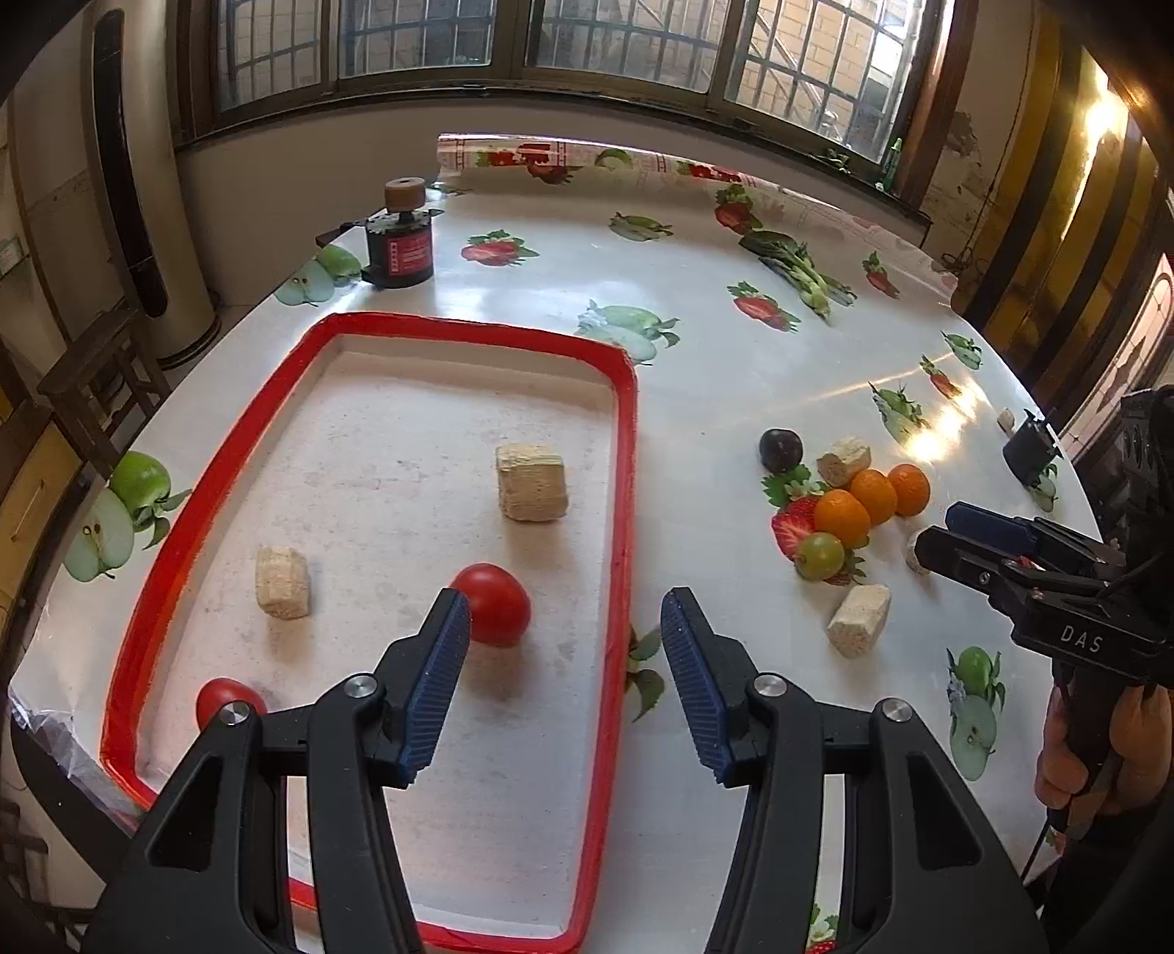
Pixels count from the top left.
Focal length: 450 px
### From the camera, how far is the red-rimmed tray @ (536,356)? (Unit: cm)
27.6

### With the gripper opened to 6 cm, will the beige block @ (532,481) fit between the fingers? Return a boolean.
true

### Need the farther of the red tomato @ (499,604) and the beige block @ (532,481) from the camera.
beige block

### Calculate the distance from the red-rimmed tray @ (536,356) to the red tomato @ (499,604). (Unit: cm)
16.7

